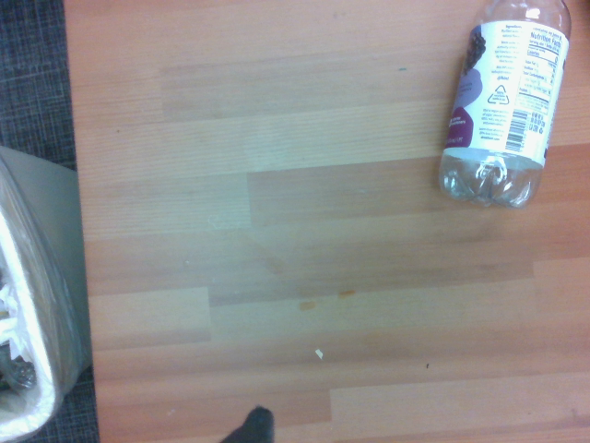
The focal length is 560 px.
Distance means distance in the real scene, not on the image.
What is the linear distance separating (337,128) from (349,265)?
0.343 feet

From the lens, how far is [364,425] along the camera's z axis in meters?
0.420

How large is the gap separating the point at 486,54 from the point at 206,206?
0.739ft

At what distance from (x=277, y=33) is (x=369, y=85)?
80 millimetres

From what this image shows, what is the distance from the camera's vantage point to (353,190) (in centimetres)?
42.5

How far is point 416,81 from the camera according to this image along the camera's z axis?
426mm

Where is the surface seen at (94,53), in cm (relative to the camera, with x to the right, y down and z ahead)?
(-15.4, -12.4, 43.0)

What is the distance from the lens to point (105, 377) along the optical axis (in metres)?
0.424

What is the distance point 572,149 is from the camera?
1.390 ft

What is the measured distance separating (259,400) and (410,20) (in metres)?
0.308

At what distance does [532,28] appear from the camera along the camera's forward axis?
1.191ft

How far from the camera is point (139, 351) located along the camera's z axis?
1.392 feet

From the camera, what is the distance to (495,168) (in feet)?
1.233

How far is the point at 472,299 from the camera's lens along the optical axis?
16.61 inches

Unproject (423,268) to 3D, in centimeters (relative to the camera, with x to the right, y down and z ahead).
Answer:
(9.6, 3.9, 42.3)

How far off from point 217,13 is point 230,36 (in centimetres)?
2.0

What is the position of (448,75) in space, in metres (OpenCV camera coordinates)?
(0.115, -0.107, 0.426)

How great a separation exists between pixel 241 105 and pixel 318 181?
82mm
